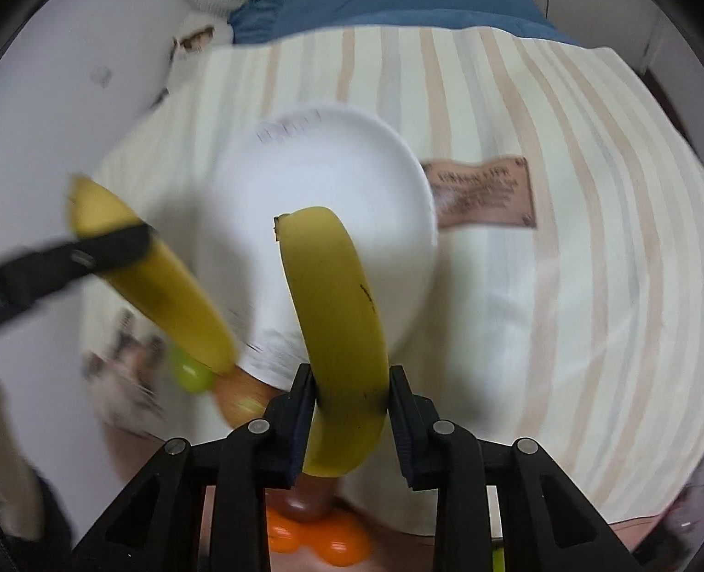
Query: Let me know whether pixel (165, 356) is farther from the camera than 100 mm. Yes or no?
Result: Yes.
Query: How far into the scene is pixel (314, 540), counting from the camera, in millimeters? No need to be exact.
Result: 161 mm.
Query: Pixel (310, 285) is less than 40 mm from camera, true? Yes or no?
Result: No.
Query: how much behind pixel (194, 521) is pixel (579, 433)
Report lengths in millimeters. No need to be exact.
Result: 59 mm.
Query: please estimate depth for pixel (551, 225)
Report lengths in millimeters. No need to be exact.
Result: 121 mm.
Query: Taking 180 mm as the threshold, is pixel (527, 299) beyond it from the camera? Yes or no?
Result: No.
Query: How far would I have to move to get from pixel (551, 225) to pixel (579, 433) in a straight line, in millimeters? No need to be exact.
Result: 115 mm.
